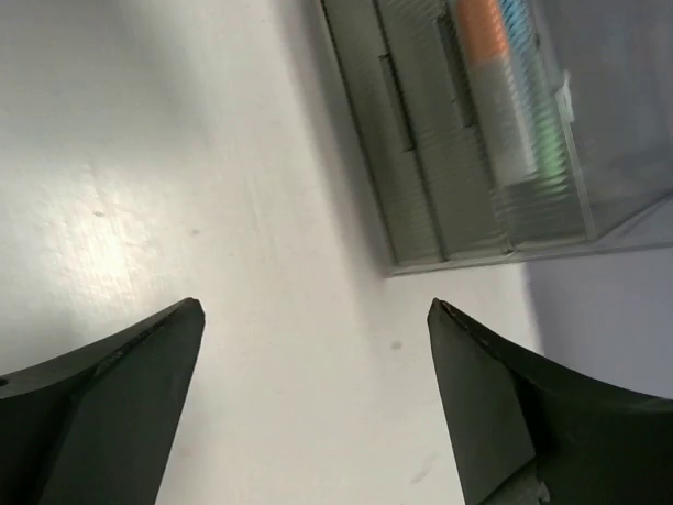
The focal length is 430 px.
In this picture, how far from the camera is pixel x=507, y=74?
25.0 cm
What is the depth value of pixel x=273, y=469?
27.3 cm
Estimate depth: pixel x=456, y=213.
30.0 cm
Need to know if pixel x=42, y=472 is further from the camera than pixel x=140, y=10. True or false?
false
